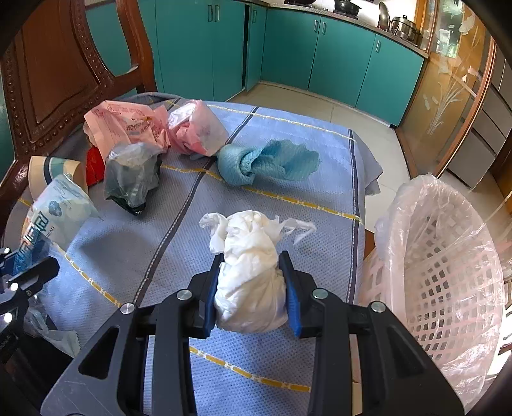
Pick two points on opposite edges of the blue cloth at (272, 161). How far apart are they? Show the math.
Actual size: about 9.8 cm
Edges: (217, 166), (318, 157)
Size in the image = sqrt((318 - 217)^2 + (166 - 157)^2) = 101 px
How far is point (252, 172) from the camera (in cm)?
18.0
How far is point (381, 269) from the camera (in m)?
0.136
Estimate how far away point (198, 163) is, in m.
0.214
